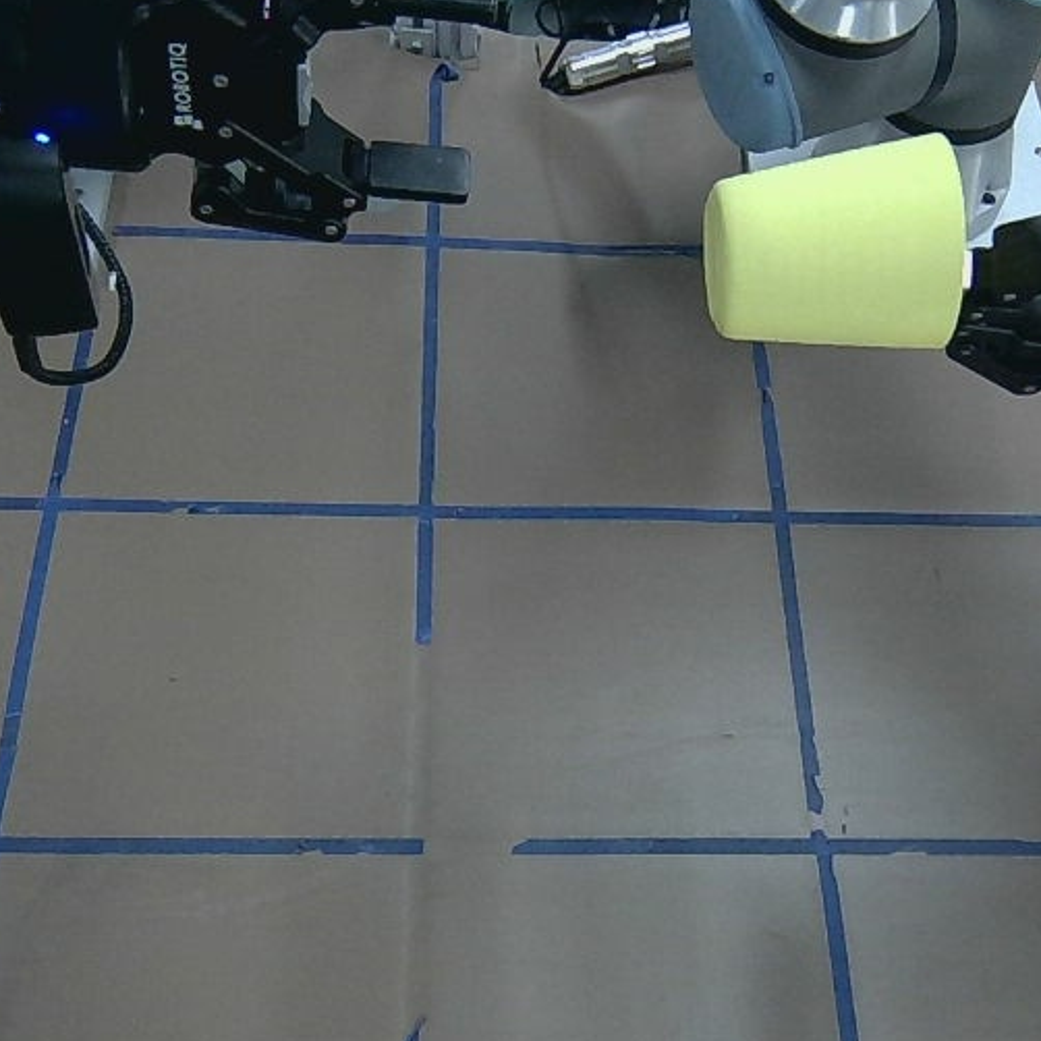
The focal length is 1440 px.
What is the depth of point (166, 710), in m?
0.890
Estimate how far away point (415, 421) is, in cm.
100.1
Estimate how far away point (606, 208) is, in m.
1.106
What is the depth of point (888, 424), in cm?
102.9
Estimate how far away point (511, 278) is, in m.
1.079
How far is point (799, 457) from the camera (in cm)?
100.3
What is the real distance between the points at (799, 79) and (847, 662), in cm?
36.9
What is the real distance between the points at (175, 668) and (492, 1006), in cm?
29.2
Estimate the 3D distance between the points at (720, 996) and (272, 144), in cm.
52.4
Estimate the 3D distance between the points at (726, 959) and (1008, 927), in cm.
16.7
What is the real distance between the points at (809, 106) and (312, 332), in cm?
37.5
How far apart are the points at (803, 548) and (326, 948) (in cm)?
41.0
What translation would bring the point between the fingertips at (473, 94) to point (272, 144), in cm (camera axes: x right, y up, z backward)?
-7.2, -1.6, -0.5
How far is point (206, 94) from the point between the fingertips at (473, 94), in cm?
9.3
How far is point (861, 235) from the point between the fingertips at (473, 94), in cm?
14.6
